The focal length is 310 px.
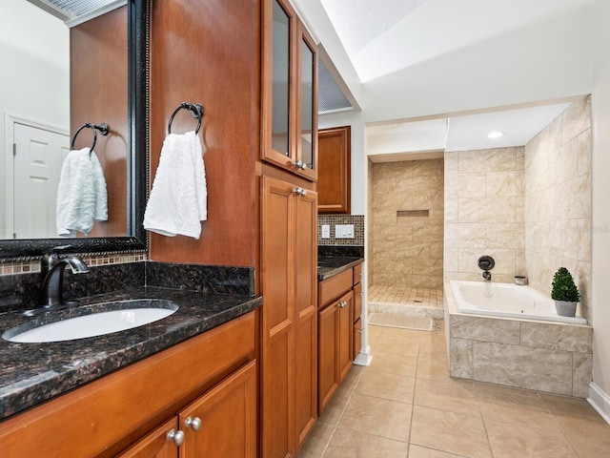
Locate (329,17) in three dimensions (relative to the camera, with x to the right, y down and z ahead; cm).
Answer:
(15, -132, 196)

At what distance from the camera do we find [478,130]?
3191 millimetres

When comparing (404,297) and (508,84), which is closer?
(508,84)

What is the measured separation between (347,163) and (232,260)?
5.74 feet

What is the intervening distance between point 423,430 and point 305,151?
5.40 ft

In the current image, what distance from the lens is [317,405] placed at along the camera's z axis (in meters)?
1.64

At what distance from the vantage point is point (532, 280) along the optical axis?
3.43 meters

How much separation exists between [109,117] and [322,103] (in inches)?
66.5

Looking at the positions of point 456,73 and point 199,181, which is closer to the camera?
point 199,181

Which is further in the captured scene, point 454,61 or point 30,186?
point 454,61

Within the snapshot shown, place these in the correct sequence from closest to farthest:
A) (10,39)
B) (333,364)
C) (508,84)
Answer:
1. (10,39)
2. (333,364)
3. (508,84)

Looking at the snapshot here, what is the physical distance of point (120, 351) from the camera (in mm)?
580

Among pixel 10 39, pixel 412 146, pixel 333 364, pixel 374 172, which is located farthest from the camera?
pixel 374 172

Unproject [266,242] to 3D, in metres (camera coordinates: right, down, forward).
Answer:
(-0.14, 0.05, 1.12)

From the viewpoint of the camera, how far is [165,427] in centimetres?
69

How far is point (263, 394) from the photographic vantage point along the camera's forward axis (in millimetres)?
1091

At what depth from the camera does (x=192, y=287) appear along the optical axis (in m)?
1.17

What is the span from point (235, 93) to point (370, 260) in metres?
4.40

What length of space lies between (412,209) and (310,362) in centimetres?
414

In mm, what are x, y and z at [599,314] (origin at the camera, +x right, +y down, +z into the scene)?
(1871, 543, 1988)

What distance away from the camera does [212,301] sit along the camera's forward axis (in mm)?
1004

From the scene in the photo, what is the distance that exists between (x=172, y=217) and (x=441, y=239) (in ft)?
15.5

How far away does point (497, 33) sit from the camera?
7.34 feet
